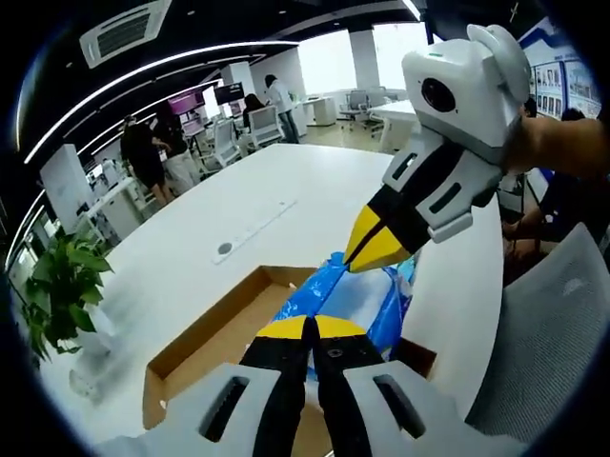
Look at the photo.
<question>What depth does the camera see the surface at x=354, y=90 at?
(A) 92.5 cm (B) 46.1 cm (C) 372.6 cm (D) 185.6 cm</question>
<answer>(C)</answer>
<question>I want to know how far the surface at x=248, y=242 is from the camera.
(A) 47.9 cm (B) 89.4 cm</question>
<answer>(A)</answer>
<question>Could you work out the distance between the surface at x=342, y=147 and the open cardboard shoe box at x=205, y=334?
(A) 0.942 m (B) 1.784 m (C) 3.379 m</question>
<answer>(C)</answer>
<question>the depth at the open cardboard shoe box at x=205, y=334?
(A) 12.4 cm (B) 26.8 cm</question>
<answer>(B)</answer>
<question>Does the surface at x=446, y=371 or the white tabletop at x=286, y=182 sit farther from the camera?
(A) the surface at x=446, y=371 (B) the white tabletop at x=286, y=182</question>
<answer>(B)</answer>
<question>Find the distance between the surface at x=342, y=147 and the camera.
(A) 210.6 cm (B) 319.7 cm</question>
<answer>(B)</answer>
